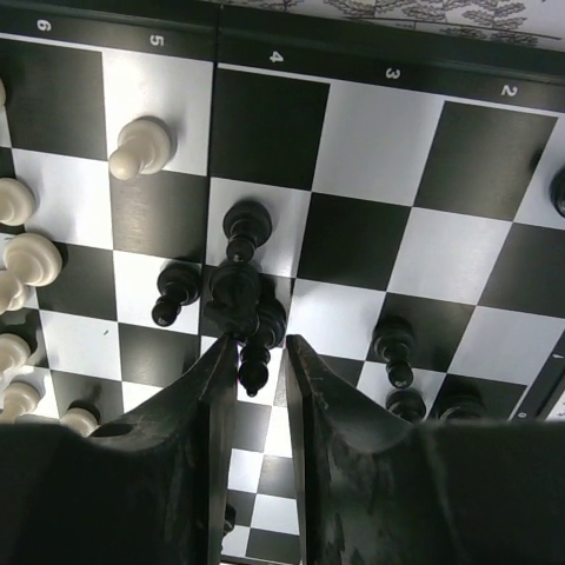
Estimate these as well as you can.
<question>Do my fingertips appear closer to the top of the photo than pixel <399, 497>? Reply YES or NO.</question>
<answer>YES</answer>
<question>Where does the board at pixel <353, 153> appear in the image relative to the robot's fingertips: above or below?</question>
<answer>above</answer>
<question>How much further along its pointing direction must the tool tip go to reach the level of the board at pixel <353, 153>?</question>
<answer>3.6 cm</answer>
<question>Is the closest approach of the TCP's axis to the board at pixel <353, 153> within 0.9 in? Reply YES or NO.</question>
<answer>NO</answer>
